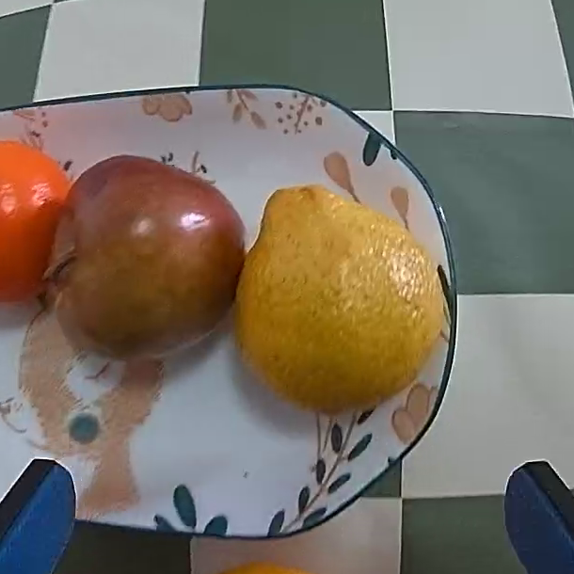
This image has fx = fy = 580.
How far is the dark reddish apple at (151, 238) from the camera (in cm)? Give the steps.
Actual size ≈ 5.8 cm
Opposite edges: (122, 357), (169, 166)
Size in the image = √((169 − 122)² + (357 − 166)²) = 197 px
Distance = focal length × actual size ÷ size in the image = 580 × 5.8 ÷ 197 = 17.1 cm
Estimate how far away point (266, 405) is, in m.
0.206
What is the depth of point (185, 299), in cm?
16.1
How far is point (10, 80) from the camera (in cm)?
24.4
